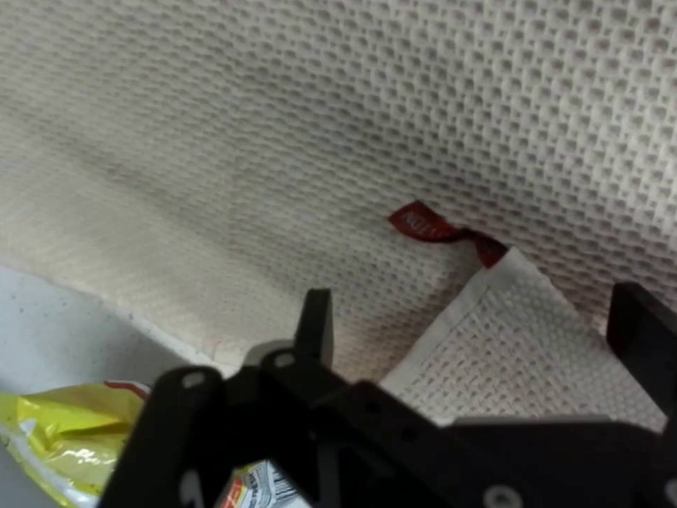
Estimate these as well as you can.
distance from camera to the small red tag @ column 421, row 222? 17.7 cm
How far apart are the small red tag @ column 421, row 222 and the surface at column 87, row 162 in real space, point to point? 14.5 cm
Which one's further back, the surface at column 622, row 49 or the surface at column 3, row 142? the surface at column 3, row 142
Tell me if the surface at column 648, row 285 is beyond 8.6 cm from the camera. yes
From where this photo was taken, how far away is the surface at column 352, row 29? 15.1 cm
